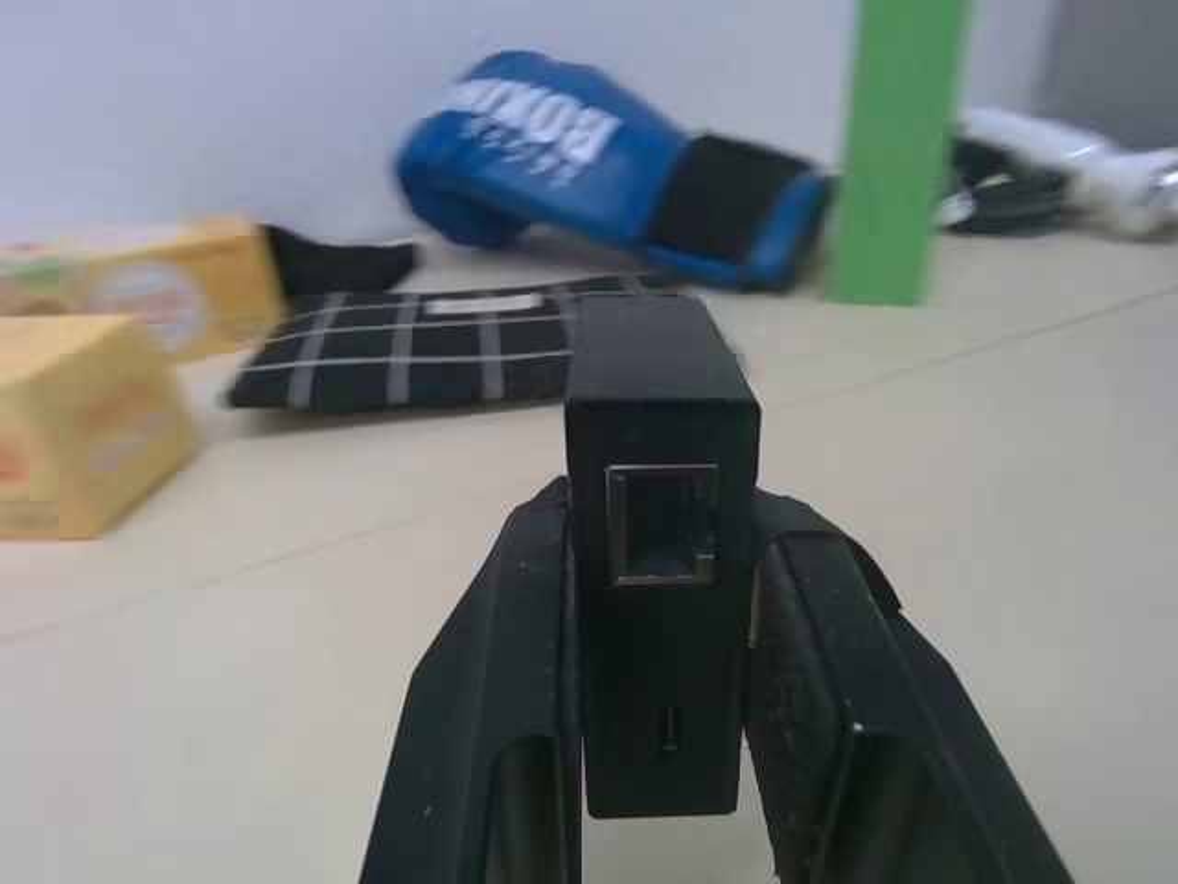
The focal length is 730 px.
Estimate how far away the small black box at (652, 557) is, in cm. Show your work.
Real size ~ 1.9 cm
Edges: (575, 557), (751, 557)
Size in the image = 751 - 575 = 176 px
Distance = focal length * real size / size in the image = 730 * 1.9 / 176 = 7.9 cm
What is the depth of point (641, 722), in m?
0.084
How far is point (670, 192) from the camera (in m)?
0.450
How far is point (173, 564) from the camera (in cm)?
23.0
